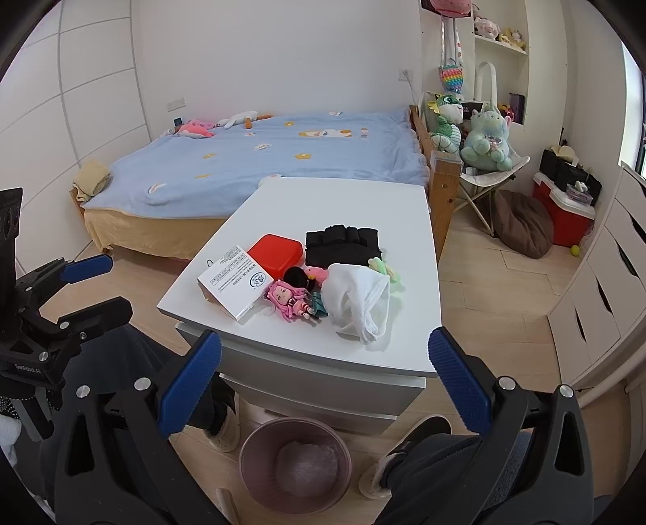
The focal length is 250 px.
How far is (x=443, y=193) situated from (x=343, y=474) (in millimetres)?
608

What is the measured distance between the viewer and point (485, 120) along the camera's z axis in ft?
2.90

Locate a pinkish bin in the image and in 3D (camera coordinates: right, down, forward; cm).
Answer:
(294, 465), at (-7.0, 49.8, 45.4)

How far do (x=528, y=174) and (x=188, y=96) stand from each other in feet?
8.51

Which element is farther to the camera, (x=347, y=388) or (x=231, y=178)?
(x=231, y=178)

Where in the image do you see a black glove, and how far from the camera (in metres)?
[341,244], 0.288 metres

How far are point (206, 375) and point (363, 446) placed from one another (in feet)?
2.03

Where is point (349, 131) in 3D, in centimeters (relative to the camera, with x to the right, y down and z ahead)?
(13.3, -66.9, 115.6)

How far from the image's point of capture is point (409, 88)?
1184 millimetres

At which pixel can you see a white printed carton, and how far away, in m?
(232,281), 0.260 m

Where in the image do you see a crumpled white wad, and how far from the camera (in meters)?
(357, 297), 0.212 meters

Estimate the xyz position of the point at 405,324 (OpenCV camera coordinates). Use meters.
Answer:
(0.084, 0.064, 0.240)

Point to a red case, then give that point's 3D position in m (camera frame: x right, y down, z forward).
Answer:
(276, 250), at (-0.059, -0.014, 0.313)

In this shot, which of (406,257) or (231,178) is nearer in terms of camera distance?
(406,257)

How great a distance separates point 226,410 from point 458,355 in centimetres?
64.0

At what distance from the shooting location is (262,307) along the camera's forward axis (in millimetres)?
271

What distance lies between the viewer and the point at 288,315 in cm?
25.2

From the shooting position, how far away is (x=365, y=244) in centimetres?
29.6

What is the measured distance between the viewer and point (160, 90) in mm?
1460

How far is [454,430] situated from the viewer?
498 millimetres

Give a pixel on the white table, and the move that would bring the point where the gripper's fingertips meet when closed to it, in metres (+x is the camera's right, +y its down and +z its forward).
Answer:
(347, 202), offset (0.042, -0.141, 0.302)

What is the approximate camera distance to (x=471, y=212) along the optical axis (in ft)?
4.12

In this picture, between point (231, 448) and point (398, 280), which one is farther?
point (231, 448)
